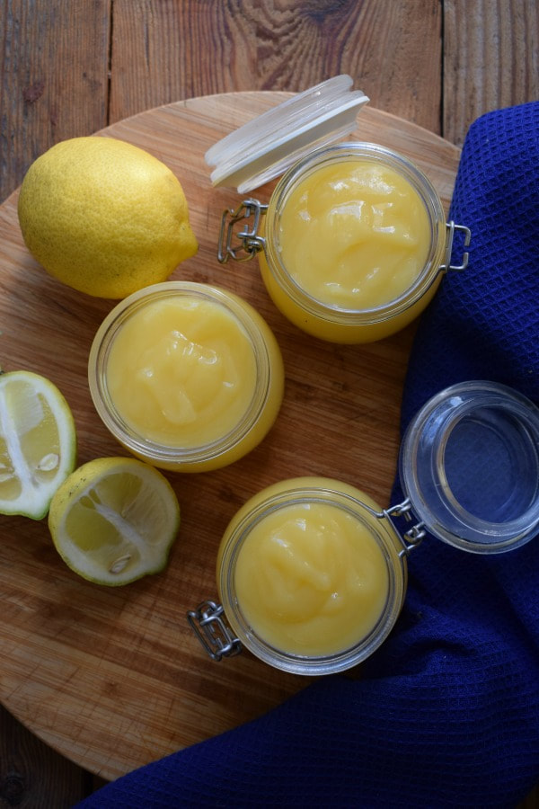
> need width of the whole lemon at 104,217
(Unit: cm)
6.7
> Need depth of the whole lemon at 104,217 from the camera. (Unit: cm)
45.6
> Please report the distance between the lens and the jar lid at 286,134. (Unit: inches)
18.6
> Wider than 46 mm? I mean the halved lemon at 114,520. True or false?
true
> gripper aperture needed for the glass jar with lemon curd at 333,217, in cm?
8.1
